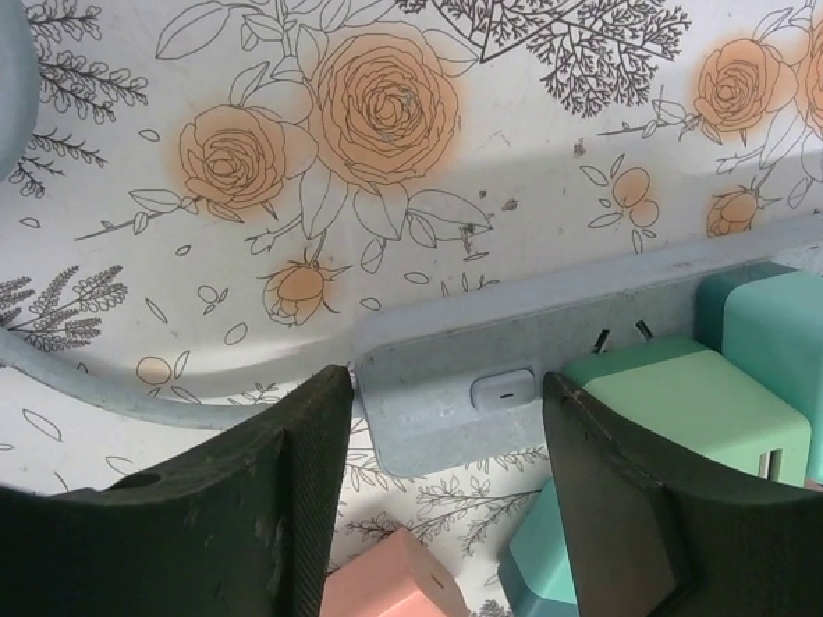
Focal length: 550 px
Centering the tool tip on the teal plug at (812,337) calls for a sideways translation of 8.0 centimetres right.
The depth of the grey socket strip at (425,353) is 14.4 centimetres.
To be in line with the grey socket strip at (425,353), the fingertips should slide 0.5 centimetres left.
